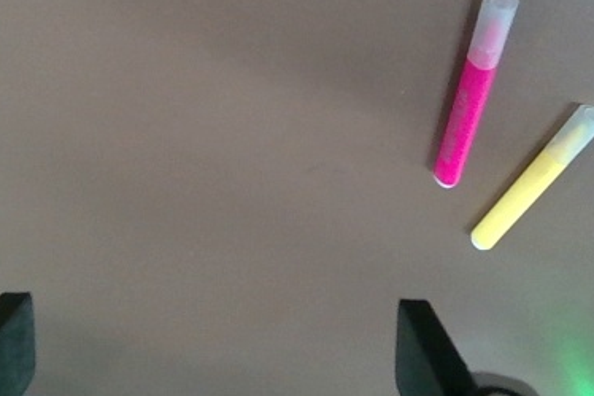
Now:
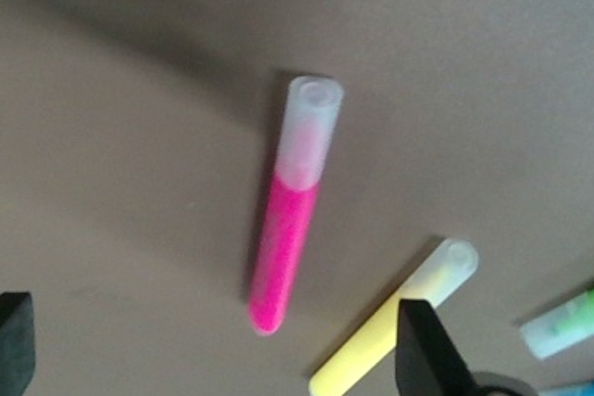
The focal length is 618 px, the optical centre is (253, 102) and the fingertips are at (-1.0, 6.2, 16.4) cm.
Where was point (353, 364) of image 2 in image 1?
[507, 213]
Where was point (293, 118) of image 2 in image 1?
[483, 20]
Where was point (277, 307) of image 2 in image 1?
[458, 164]
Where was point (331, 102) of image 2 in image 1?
[510, 8]
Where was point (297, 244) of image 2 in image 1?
[479, 111]
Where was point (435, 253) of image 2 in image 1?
[574, 115]
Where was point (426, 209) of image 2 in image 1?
[569, 81]
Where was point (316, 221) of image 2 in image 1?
[489, 95]
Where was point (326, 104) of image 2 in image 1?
[507, 9]
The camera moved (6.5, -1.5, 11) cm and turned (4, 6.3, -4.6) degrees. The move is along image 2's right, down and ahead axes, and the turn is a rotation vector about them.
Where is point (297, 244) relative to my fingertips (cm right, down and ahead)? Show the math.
Same point in image 1: (479, 111)
Lens distortion: small
Without the rotation = (479, 111) rotated by (-4, -6.3, 4.6) degrees = (402, 168)
Shift in x = 402 − 297 = 105 px
Pixels from centre = 402 − 253 = 149 px
Depth = (focal length × move right − pixels from centre × move ahead) ÷ shift = (618 × 6.5 − 149 × 11) ÷ 105 = (4017 − 1639) ÷ 105 = 2378 ÷ 105 = 22.6 cm
Right of the camera = (x − centre x) × depth ÷ focal length = (297 − 253) × 22.6 ÷ 618 = 1.6 cm
Down from the camera = (y − centre y) × depth ÷ focal length = (244 − 102) × 22.6 ÷ 618 = 5.2 cm
Offset = (right, down, depth) − fingertips = (1.6, 5.2, 22.6) − (-1.0, 6.2, 16.4) = (2.6, -1.0, 6.2) cm
Between the fingers? no
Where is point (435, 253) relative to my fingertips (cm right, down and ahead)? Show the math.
Same point in image 1: (574, 115)
Lens distortion: small
Without the rotation = (574, 115) rotated by (-4, -6.3, 4.6) degrees = (490, 179)
Shift in y = 179 − 253 = -74 px
Pixels from centre = 179 − 102 = 77 px
Depth = (focal length × move down − pixels from centre × move ahead) ÷ shift = (618 × (-1.5) − 77 × 11) ÷ (-74) = (-927 − 847) ÷ (-74) = -1774 ÷ (-74) = 24.0 cm
Right of the camera = (x − centre x) × depth ÷ focal length = (435 − 253) × 24.0 ÷ 618 = 7.1 cm
Down from the camera = (y − centre y) × depth ÷ focal length = (253 − 102) × 24.0 ÷ 618 = 5.9 cm
Offset = (right, down, depth) − fingertips = (7.1, 5.9, 24.0) − (-1.0, 6.2, 16.4) = (8.1, -0.3, 7.6) cm
Between the fingers? no
